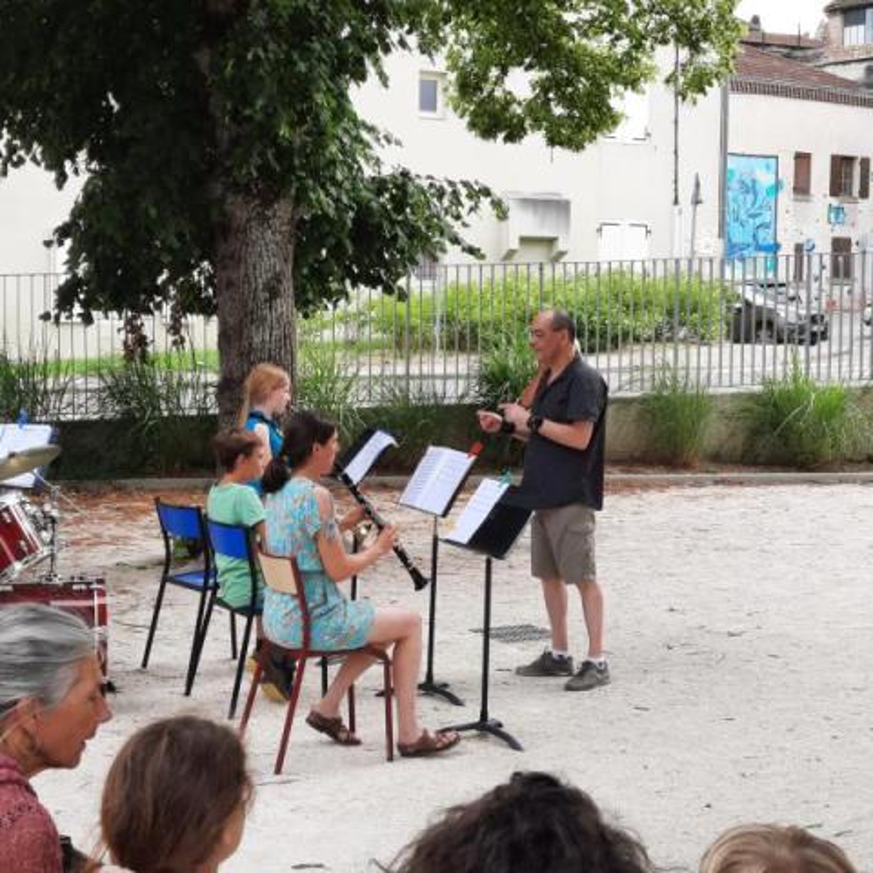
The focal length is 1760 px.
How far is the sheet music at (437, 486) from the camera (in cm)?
722.3
